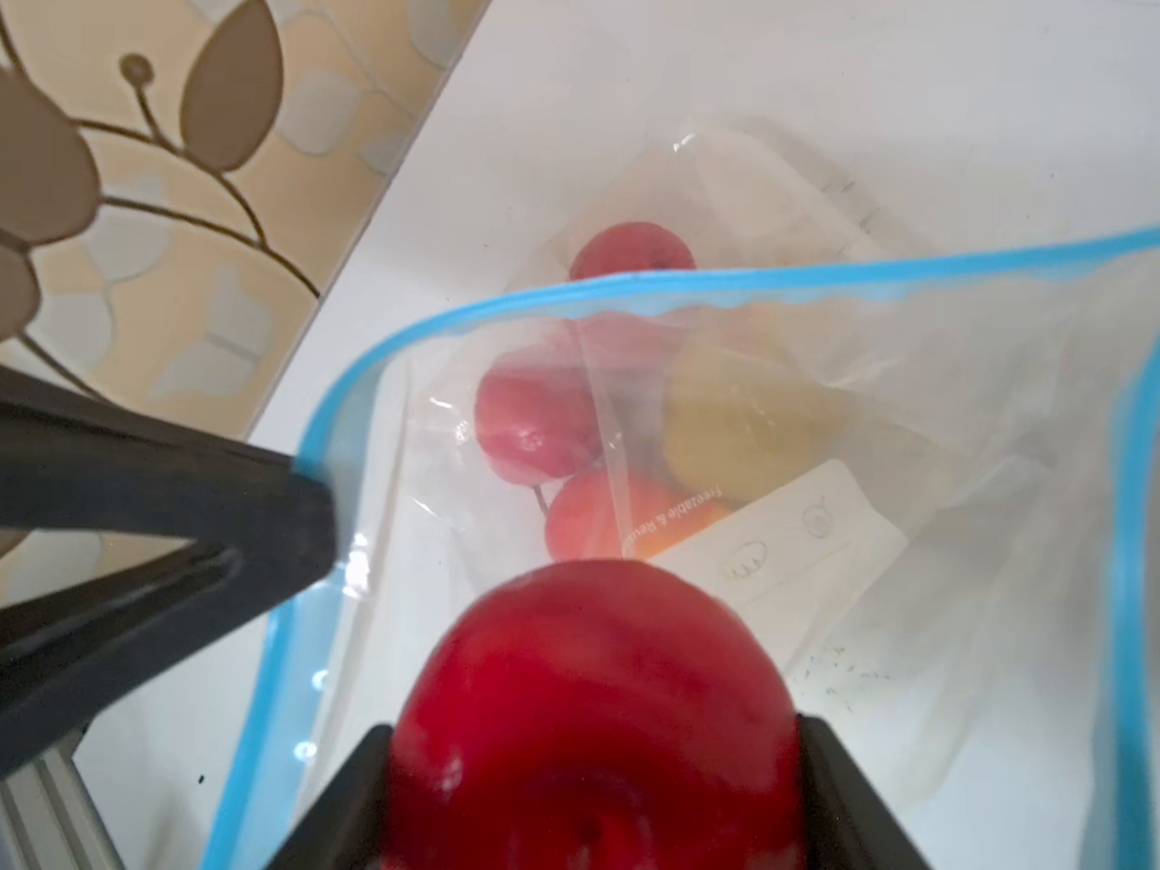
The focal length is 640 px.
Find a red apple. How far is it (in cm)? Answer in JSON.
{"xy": [592, 842], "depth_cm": 7.1}
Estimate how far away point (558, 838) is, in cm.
7.2
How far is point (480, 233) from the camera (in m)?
0.393
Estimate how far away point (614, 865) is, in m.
0.071
